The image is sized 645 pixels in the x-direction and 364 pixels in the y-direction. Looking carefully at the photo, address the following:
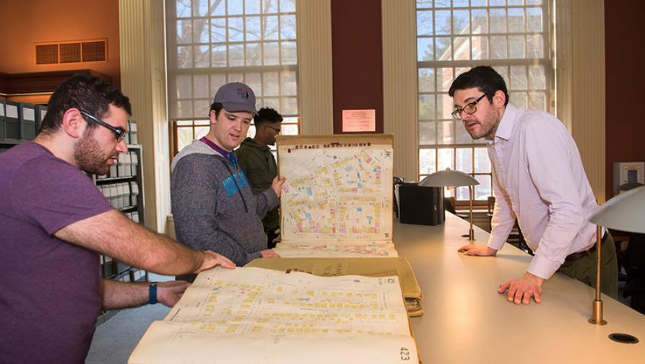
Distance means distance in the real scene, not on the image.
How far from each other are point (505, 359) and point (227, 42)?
609 centimetres

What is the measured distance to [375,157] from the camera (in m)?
2.13

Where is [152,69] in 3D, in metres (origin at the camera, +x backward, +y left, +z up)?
(-6.15, 2.23, 1.48)

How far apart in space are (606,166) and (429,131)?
241cm

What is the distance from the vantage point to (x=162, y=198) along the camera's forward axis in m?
6.41

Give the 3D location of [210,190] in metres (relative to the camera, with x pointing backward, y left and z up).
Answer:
(-1.76, 0.42, -0.03)

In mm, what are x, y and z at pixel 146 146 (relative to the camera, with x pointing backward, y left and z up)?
(-6242, 2351, 477)

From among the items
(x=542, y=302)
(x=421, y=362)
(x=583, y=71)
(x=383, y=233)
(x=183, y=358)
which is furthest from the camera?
(x=583, y=71)

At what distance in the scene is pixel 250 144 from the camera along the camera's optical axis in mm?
3840

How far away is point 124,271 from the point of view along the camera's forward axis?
4.74 m

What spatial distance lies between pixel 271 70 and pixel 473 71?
490 centimetres

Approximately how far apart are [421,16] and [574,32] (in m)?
1.98

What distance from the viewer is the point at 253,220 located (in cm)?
201

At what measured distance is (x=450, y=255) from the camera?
6.89 ft

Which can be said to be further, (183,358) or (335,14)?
(335,14)

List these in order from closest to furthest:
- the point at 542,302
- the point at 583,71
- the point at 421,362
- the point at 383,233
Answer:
the point at 421,362 < the point at 542,302 < the point at 383,233 < the point at 583,71

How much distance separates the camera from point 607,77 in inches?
245

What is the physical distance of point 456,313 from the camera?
1.31 m

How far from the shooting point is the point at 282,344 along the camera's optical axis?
2.74ft

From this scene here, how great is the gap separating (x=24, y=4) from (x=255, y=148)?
16.4 feet

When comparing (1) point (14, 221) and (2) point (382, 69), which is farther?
(2) point (382, 69)

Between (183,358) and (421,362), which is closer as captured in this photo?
(183,358)

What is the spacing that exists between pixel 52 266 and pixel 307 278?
0.58 meters
